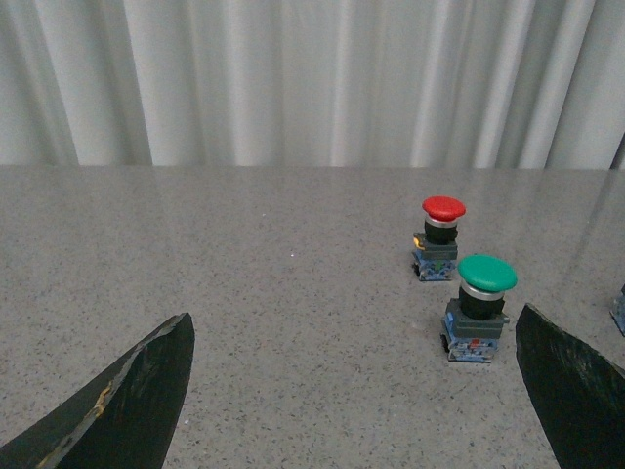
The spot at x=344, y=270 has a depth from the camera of 0.392 m.
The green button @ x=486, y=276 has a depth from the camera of 0.249 m.
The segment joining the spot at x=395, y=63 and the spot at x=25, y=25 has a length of 0.565 m.
